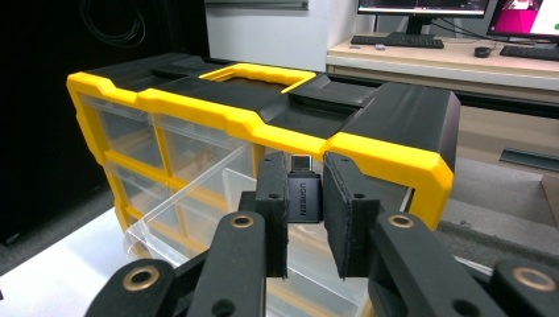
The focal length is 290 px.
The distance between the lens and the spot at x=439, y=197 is 0.16 meters.
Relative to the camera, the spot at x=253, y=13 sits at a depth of 1.41 meters.
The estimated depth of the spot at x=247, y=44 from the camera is 1.50 meters.
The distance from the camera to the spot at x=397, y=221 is 0.07 meters.
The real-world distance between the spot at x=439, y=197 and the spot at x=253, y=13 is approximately 1.46 meters.
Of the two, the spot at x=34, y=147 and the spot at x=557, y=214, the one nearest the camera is the spot at x=34, y=147.
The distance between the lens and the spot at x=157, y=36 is 1.43 meters.
